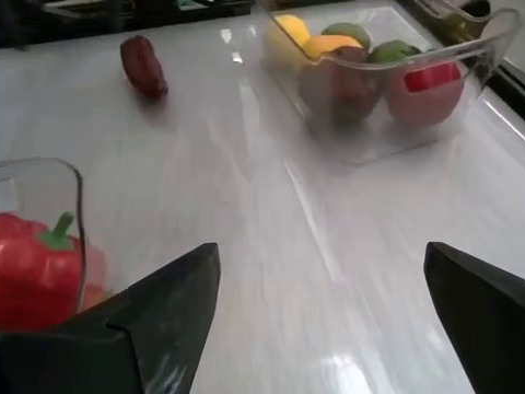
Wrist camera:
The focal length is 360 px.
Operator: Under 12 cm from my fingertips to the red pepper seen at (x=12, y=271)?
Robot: nope
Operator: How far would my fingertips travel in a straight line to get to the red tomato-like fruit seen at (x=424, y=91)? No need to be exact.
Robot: My estimate: 23 cm.
